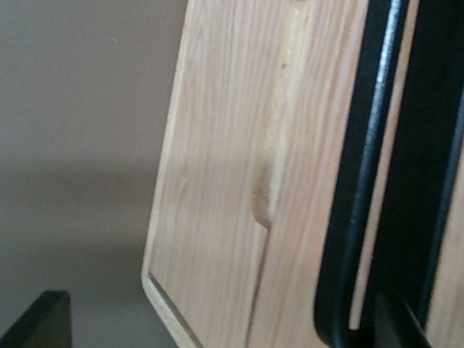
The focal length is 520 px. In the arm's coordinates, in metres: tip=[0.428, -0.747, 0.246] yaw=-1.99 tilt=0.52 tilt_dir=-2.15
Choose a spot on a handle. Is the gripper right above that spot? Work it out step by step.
Handle: at (400, 117)
Spot straight below the gripper: (74, 116)
Offset right in the image ≈ 0.069 m
Offset up in the image ≈ 0.043 m
Image right, in the arm's axes = (cos(yaw), sin(yaw)) = (cos(-1.99), sin(-1.99)) = (-0.407, -0.913)
Image up, in the arm's axes = (-sin(yaw), cos(yaw)) = (0.913, -0.407)
Move = offset right × image right + offset up × image up = 0.069 × (-0.407, -0.913) + 0.043 × (0.913, -0.407) = (0.011, -0.080) m
New position = tip + move = (0.428, -0.747) + (0.011, -0.080) = (0.439, -0.827) m
Length of the move = √(0.011² + (-0.080)²) = 0.081 m
Lined up (within 0.02 m)? 0.081 ≥ 0.02, so no
